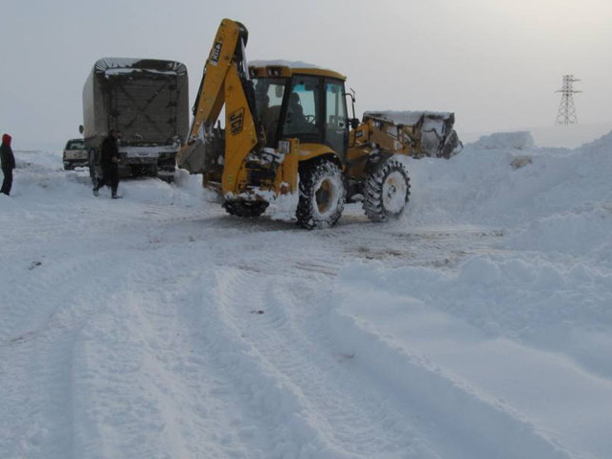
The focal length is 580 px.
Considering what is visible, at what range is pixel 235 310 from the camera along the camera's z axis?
202 inches

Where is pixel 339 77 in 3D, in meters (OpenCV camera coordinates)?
(0.59, -2.66, 9.98)

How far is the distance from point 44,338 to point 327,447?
2.77 m

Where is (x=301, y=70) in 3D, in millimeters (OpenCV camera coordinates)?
(-80, -2648, 9500)

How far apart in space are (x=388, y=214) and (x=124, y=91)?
25.3 ft

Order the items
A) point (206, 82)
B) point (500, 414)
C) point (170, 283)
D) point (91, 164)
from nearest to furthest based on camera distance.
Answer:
point (500, 414), point (170, 283), point (206, 82), point (91, 164)

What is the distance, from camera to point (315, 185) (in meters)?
9.39

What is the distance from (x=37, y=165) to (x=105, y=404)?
24.6m

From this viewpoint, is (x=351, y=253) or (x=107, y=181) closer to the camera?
(x=351, y=253)

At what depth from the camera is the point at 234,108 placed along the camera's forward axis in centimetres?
938

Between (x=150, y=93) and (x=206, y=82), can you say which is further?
(x=150, y=93)

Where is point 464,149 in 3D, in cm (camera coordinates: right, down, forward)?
(463, -235, 1671)

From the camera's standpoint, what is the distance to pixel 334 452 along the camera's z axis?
2.76 metres

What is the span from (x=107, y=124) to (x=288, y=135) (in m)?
6.79

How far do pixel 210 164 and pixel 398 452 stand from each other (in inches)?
309

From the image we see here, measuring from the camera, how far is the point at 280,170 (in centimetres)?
915

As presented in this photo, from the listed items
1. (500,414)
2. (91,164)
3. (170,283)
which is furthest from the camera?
(91,164)

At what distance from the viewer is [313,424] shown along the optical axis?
3043mm

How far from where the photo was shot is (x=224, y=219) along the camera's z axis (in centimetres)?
1057

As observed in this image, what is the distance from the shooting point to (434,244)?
867 cm

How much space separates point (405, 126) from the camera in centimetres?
1221

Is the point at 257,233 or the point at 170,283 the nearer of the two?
the point at 170,283

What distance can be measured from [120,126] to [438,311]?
39.2 feet
